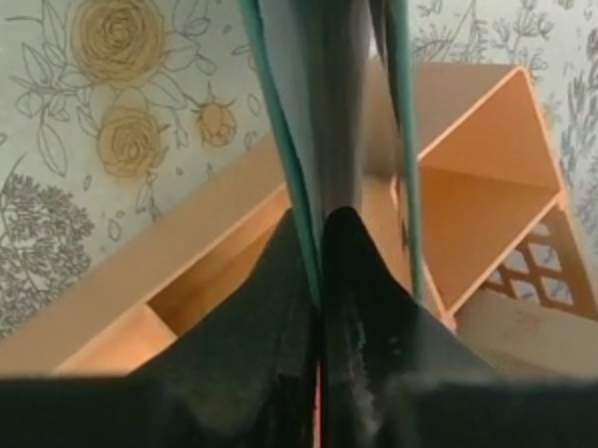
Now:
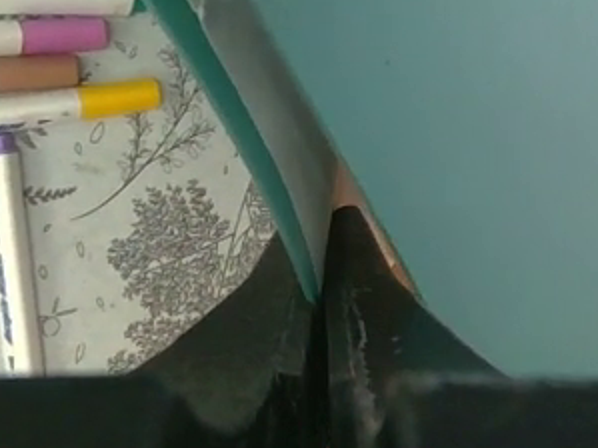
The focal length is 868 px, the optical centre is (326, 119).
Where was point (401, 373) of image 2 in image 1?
on the gripper
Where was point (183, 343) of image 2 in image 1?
on the gripper
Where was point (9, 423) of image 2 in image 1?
on the gripper
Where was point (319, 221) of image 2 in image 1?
on the gripper
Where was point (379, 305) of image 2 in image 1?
on the gripper
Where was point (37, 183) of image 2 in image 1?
out of view
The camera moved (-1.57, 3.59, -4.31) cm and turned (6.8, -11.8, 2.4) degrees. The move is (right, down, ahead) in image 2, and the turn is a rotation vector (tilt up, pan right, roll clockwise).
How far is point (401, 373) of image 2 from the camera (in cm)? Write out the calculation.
Same point in image 1: it moves with the camera, so can't triangulate
Depth by eye ≈ 7.9 cm
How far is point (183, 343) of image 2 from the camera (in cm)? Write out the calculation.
Same point in image 1: it moves with the camera, so can't triangulate
Depth by eye ≈ 8.8 cm
